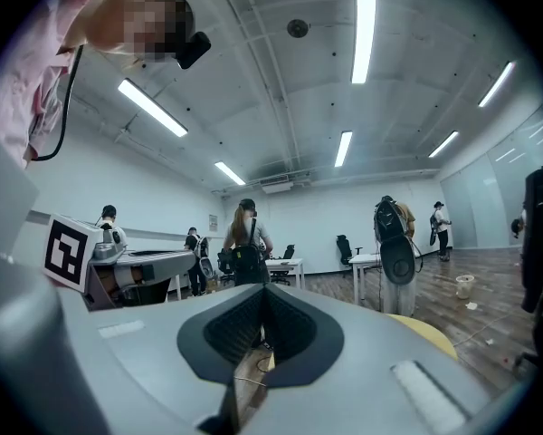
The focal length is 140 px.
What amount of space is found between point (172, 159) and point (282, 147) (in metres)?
2.708

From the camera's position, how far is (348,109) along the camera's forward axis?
7.251 ft

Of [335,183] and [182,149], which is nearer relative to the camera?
[182,149]

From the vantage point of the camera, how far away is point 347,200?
3.922 meters

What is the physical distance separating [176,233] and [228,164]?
228.4 centimetres

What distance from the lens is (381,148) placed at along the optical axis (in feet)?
10.646

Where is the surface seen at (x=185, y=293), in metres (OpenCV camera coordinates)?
(-2.057, 1.819, 2.705)

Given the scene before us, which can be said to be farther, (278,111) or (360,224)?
(360,224)

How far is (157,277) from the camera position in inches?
5.76

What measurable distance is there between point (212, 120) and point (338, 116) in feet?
8.440

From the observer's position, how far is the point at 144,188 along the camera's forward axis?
88.85 inches

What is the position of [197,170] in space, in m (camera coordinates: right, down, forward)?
(-2.121, -1.364, 3.567)

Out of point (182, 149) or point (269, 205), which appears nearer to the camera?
point (182, 149)

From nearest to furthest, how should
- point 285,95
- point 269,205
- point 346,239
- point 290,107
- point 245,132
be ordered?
point 285,95 → point 290,107 → point 245,132 → point 346,239 → point 269,205

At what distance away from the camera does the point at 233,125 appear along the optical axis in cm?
241.0

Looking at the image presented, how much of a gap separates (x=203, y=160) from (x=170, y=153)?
33.20 inches

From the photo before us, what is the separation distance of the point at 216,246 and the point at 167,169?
279.5cm

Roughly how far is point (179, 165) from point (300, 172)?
3.348 m

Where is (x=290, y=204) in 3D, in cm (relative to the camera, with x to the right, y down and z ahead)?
(63.4, -42.9, 443.3)

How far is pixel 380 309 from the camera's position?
1413mm

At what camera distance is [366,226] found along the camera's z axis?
3.634m

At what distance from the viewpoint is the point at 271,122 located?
2.491 meters

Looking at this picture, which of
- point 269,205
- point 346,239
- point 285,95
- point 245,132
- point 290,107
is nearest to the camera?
point 285,95
